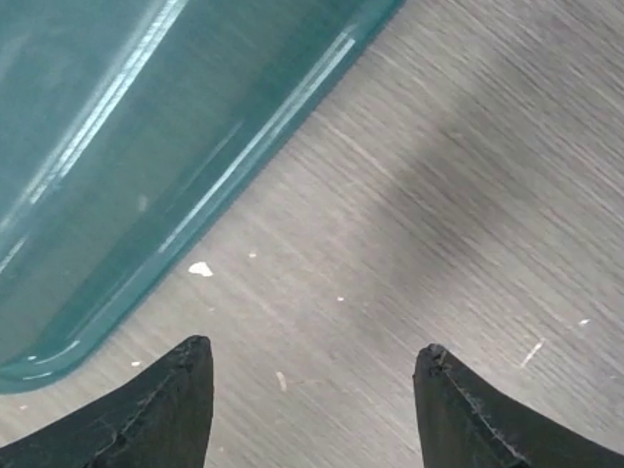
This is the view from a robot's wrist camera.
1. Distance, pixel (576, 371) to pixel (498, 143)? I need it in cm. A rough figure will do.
10 cm
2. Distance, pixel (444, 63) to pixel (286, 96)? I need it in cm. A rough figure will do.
7 cm
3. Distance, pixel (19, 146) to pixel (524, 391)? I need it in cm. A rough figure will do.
26 cm
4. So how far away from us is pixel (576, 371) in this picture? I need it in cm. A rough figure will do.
26 cm
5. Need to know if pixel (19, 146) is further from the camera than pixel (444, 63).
yes
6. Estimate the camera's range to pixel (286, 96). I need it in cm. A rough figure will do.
27 cm
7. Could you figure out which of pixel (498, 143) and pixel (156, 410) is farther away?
pixel (498, 143)
